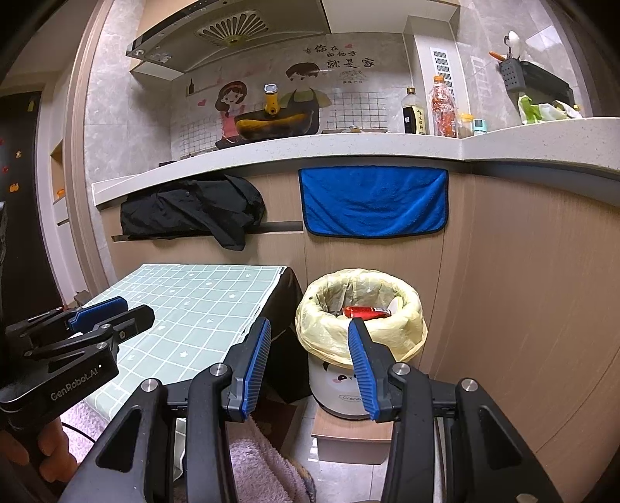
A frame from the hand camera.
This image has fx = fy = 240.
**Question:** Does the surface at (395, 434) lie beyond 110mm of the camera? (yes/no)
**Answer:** no

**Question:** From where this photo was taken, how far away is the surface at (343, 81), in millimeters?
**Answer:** 881mm from the camera.

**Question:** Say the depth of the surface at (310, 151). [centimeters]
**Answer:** Looks like 50.7cm.

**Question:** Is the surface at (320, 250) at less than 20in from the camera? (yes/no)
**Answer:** no

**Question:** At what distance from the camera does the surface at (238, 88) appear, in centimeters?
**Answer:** It's roughly 97.4cm from the lens.

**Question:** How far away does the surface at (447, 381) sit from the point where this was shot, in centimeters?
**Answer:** It's roughly 53.5cm from the lens.

